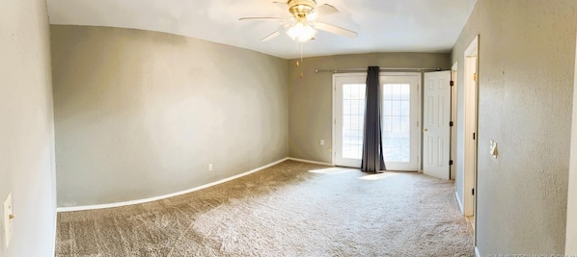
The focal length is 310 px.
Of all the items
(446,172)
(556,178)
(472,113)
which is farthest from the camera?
(446,172)

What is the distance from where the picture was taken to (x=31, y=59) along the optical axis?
1734 millimetres

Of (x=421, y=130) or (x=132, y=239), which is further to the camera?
(x=421, y=130)

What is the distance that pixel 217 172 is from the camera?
510 cm

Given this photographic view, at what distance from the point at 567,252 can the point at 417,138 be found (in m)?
5.07

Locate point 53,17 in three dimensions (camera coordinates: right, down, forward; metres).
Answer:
(-2.57, -1.22, 3.43)

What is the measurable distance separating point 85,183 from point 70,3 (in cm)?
210

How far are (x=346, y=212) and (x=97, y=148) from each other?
3.19m

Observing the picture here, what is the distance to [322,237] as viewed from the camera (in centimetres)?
306

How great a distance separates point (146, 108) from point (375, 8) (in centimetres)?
314

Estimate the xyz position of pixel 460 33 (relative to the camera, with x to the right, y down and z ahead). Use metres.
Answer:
(2.26, -1.25, 3.99)

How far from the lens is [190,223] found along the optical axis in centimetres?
343

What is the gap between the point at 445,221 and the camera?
11.2ft

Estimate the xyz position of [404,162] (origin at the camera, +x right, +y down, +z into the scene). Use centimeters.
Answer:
(225, 65, 590)

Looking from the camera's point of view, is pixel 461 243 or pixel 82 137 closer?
pixel 461 243

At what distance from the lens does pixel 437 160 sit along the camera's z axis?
5.46m

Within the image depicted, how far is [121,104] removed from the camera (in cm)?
400

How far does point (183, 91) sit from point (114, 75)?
2.97ft

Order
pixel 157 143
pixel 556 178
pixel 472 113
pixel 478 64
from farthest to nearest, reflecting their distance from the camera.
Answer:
pixel 157 143 → pixel 472 113 → pixel 478 64 → pixel 556 178

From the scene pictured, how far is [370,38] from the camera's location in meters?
4.52

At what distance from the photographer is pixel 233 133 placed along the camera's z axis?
17.7 feet

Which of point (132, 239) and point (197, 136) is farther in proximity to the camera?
point (197, 136)

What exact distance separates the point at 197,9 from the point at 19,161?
2.41 meters
